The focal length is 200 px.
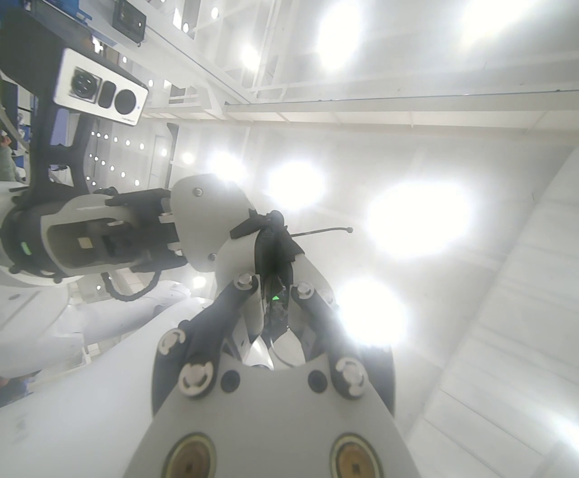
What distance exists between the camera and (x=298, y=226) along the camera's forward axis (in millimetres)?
2911

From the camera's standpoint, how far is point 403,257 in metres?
2.16

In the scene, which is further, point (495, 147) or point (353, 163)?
point (353, 163)

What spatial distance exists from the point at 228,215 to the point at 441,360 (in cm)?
260.3

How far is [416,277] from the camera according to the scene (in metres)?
2.08

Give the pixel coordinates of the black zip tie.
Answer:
(333,229)

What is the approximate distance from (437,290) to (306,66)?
329.6 cm

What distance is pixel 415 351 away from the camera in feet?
6.68

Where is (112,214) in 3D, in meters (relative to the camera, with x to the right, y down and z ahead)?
(-0.132, -0.018, 0.161)

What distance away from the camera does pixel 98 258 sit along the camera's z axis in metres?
0.16

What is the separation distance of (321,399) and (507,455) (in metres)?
2.68

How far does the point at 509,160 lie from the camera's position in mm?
1705

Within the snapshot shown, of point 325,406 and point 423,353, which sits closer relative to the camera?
point 325,406

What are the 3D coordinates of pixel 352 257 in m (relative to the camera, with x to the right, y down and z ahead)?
(0.911, 0.252, 2.491)

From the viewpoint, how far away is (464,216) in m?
1.81

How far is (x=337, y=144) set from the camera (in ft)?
8.64

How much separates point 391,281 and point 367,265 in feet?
0.97

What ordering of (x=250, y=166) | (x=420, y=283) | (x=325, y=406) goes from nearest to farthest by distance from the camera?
(x=325, y=406) < (x=420, y=283) < (x=250, y=166)
